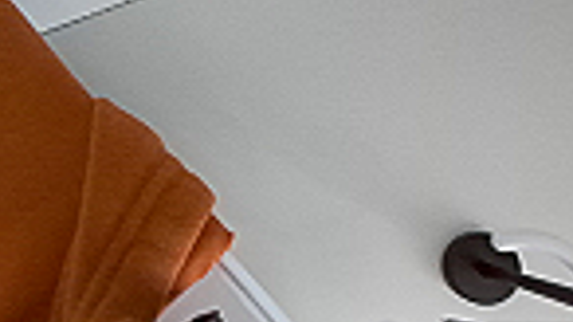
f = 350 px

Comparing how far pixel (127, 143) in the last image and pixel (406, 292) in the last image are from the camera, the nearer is pixel (127, 143) in the last image.
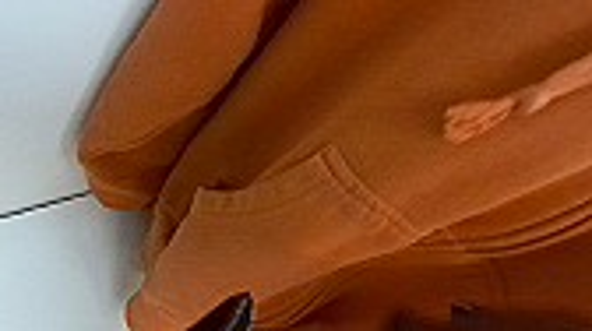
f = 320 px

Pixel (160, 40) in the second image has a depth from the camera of 8.7 in.
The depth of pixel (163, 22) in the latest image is 8.5 in.
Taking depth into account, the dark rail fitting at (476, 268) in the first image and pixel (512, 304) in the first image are 1.7 in apart.
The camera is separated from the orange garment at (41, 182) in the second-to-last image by 5.8 in.
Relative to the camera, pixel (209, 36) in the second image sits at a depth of 8.4 in.
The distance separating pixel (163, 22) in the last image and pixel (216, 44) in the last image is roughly 1.5 in.
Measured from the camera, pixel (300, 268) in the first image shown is 9.8 in away.
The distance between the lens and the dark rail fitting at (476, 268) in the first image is 9.6 in.
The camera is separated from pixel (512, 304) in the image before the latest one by 10.0 in.
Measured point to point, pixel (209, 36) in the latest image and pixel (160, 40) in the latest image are 1.5 in apart.
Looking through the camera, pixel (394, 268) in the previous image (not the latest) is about 9.9 in away.
